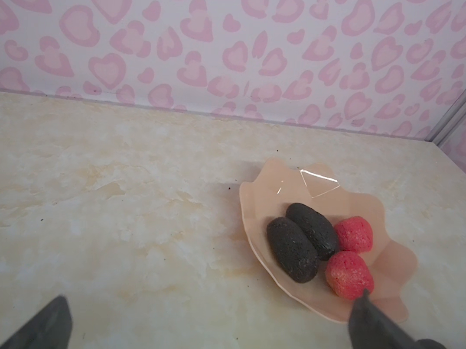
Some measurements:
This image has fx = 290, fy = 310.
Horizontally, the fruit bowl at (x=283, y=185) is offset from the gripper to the right.
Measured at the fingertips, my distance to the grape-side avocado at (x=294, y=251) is 31.9 centimetres.
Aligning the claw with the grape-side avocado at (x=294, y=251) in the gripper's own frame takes 11.7 centimetres right and 19.8 centimetres down.
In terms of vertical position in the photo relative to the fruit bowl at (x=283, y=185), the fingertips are further down.
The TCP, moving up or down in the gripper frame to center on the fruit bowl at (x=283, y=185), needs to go 18.6 centimetres down.
